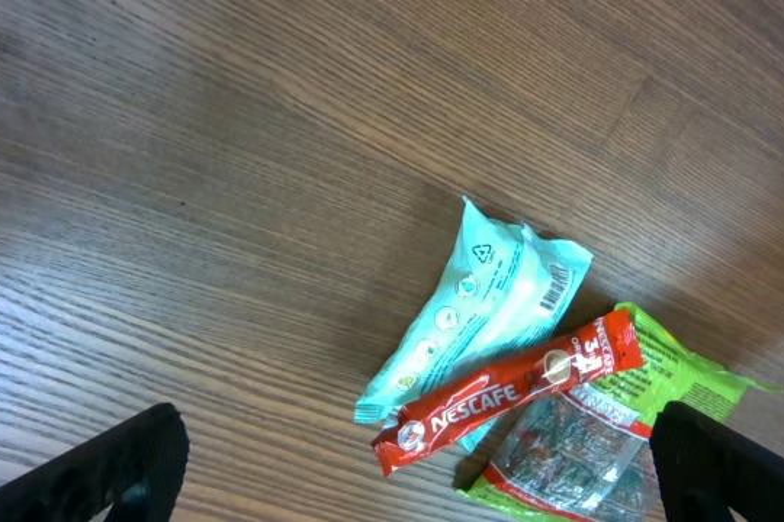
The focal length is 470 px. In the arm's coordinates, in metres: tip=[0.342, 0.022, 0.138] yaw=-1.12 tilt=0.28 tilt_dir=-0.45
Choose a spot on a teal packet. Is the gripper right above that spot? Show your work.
Teal packet: at (513, 276)
Spot straight below the gripper: (353, 246)
Offset right in the image ≈ 0.073 m
Offset up in the image ≈ -0.010 m
Image right, in the arm's axes = (cos(yaw), sin(yaw)) = (cos(-1.12), sin(-1.12)) = (0.436, -0.900)
Image up, in the arm's axes = (-sin(yaw), cos(yaw)) = (0.900, 0.436)
Move = offset right × image right + offset up × image up = 0.073 × (0.436, -0.900) + (-0.010) × (0.900, 0.436) = (0.023, -0.070) m
New position = tip + move = (0.342, 0.022) + (0.023, -0.070) = (0.365, -0.048) m
Distance to move = √(0.023² + (-0.070)²) = 0.074 m
Lined up (within 0.02 m)? 0.074 ≥ 0.02, so no
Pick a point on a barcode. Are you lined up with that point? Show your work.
Barcode: at (558, 273)
Spot straight below the gripper: (353, 246)
Offset right in the image ≈ 0.100 m
Offset up in the image ≈ -0.013 m
Image right, in the arm's axes = (cos(yaw), sin(yaw)) = (cos(-1.12), sin(-1.12)) = (0.436, -0.900)
Image up, in the arm's axes = (-sin(yaw), cos(yaw)) = (0.900, 0.436)
Move = offset right × image right + offset up × image up = 0.100 × (0.436, -0.900) + (-0.013) × (0.900, 0.436) = (0.032, -0.096) m
New position = tip + move = (0.342, 0.022) + (0.032, -0.096) = (0.374, -0.074) m
Distance to move = √(0.032² + (-0.096)²) = 0.101 m
Lined up (within 0.02 m)? 0.101 ≥ 0.02, so no
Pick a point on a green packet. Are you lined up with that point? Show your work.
Green packet: at (571, 471)
Spot straight below the gripper: (353, 246)
Offset right in the image ≈ 0.127 m
Offset up in the image ≈ -0.145 m
Image right, in the arm's axes = (cos(yaw), sin(yaw)) = (cos(-1.12), sin(-1.12)) = (0.436, -0.900)
Image up, in the arm's axes = (-sin(yaw), cos(yaw)) = (0.900, 0.436)
Move = offset right × image right + offset up × image up = 0.127 × (0.436, -0.900) + (-0.145) × (0.900, 0.436) = (-0.075, -0.178) m
New position = tip + move = (0.342, 0.022) + (-0.075, -0.178) = (0.267, -0.156) m
Distance to move = √((-0.075)² + (-0.178)²) = 0.193 m
Lined up (within 0.02 m)? 0.193 ≥ 0.02, so no
